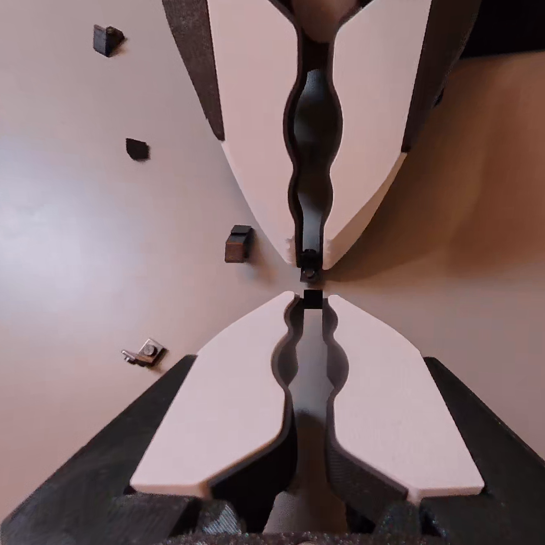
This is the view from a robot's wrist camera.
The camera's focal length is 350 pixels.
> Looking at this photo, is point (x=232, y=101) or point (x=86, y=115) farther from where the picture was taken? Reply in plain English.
Of the two, point (x=232, y=101) and point (x=86, y=115), the farther is point (x=86, y=115).
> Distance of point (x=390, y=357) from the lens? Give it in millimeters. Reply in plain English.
The estimated depth of point (x=390, y=357) from the camera is 89 millimetres.
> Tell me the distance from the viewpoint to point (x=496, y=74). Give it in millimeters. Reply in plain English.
The estimated depth of point (x=496, y=74) from the camera is 199 millimetres.
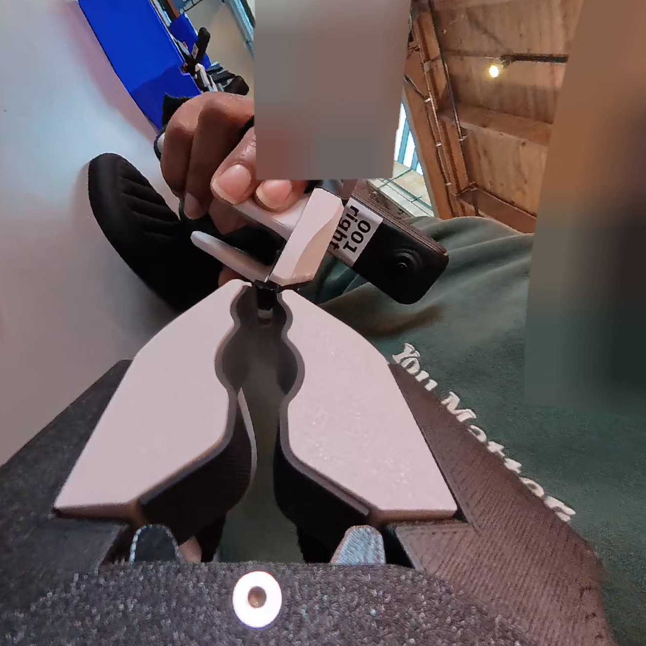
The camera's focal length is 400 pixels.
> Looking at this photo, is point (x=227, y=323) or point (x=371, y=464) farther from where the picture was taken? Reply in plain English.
Of the two, point (x=227, y=323) and point (x=371, y=464), the farther is point (x=227, y=323).
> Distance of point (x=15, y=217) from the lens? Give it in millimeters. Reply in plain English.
The estimated depth of point (x=15, y=217) from the camera is 171 millimetres.
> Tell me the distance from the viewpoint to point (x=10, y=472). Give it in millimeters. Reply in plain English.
The estimated depth of point (x=10, y=472) from the camera is 60 millimetres.
